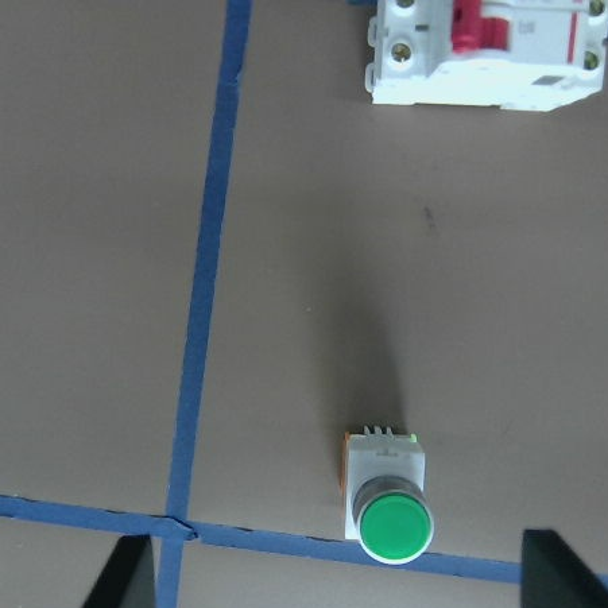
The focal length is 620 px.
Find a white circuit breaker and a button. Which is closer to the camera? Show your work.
White circuit breaker: pixel (488, 51), depth ~ 19.4 cm
Button: pixel (390, 502), depth ~ 22.0 cm
Comparison: 19.4 < 22.0
Answer: white circuit breaker
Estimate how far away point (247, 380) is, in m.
0.277
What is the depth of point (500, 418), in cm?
27.7
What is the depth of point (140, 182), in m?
0.267
